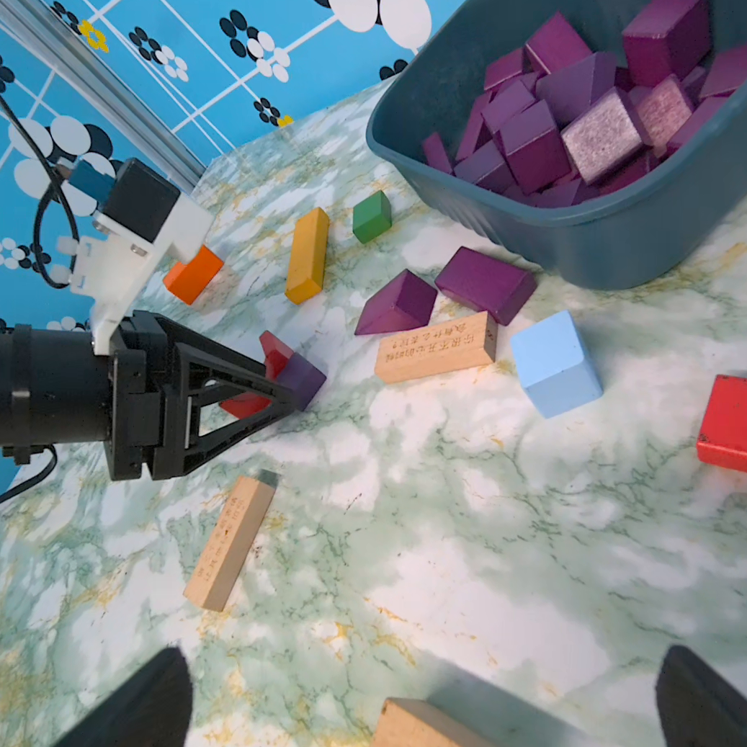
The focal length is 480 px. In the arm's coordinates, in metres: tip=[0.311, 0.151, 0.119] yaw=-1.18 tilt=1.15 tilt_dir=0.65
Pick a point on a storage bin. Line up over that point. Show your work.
Storage bin: at (627, 229)
Where the gripper would land: (566, 719)
Gap right in the picture ≈ 0.067 m
Gap up in the picture ≈ 0.154 m
Picture right, in the arm's axes = (cos(yaw), sin(yaw)) = (cos(-1.18), sin(-1.18)) = (0.381, -0.925)
Picture up, in the arm's axes = (-sin(yaw), cos(yaw)) = (0.925, 0.381)
Move = gap right × picture right + gap up × picture up = 0.067 × (0.381, -0.925) + 0.154 × (0.925, 0.381) = (0.168, -0.003) m
Goal = tip + move = (0.311, 0.151) + (0.168, -0.003) = (0.479, 0.148) m
Length of the move = √(0.168² + (-0.003)²) = 0.168 m
Already lined up (within 0.02 m)? 0.168 ≥ 0.02, so no
